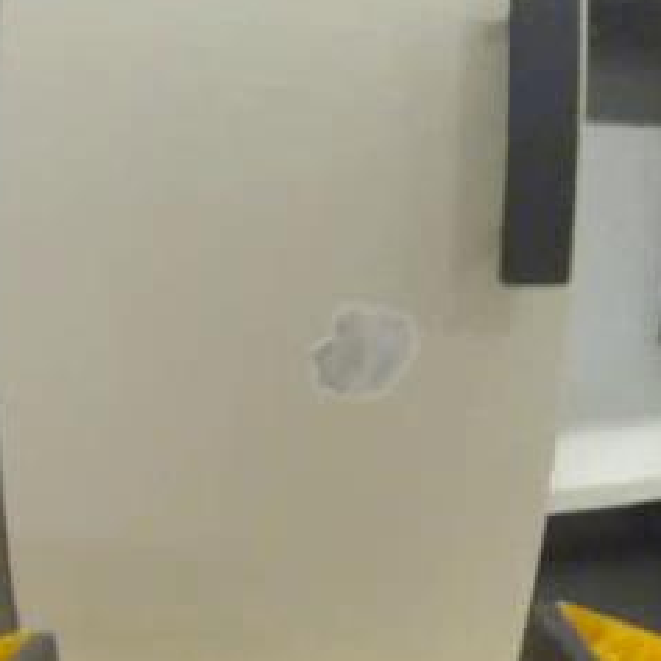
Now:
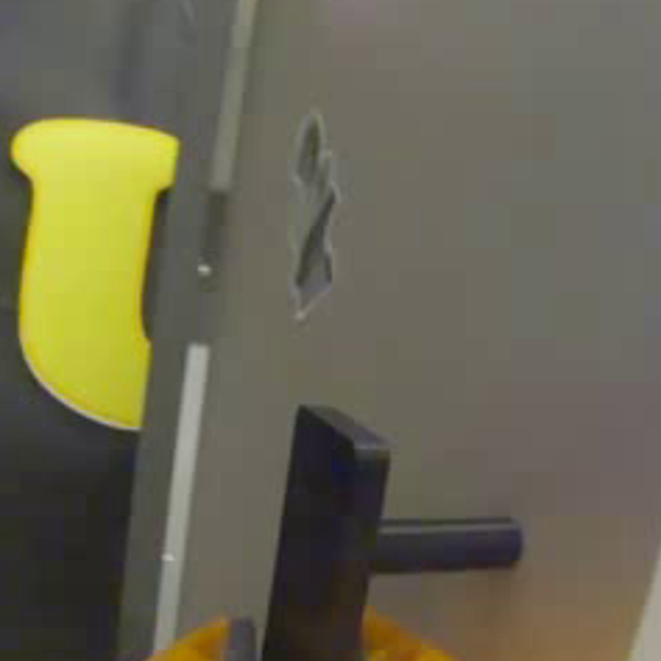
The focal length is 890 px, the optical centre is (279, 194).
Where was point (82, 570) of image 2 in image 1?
out of view
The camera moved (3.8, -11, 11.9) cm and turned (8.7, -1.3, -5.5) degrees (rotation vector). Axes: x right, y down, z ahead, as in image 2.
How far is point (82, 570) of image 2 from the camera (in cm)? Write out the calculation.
In image 1: out of view, so can't triangulate
Estimated depth ≈ 71.5 cm
